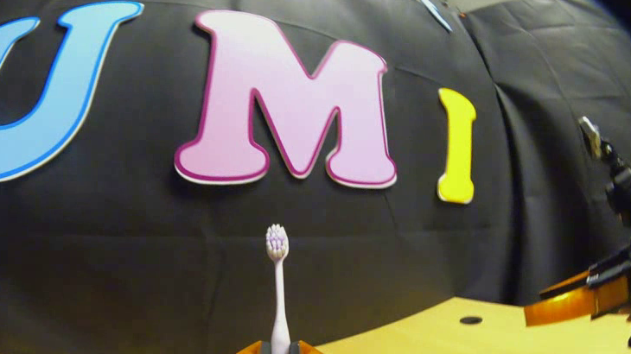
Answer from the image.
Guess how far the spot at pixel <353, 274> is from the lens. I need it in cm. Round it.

42 cm

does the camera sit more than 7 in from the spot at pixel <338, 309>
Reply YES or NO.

YES

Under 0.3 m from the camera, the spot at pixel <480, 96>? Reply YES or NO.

NO

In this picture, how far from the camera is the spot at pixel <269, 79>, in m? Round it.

0.37 m

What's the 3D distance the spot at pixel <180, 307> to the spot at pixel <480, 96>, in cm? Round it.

96 cm

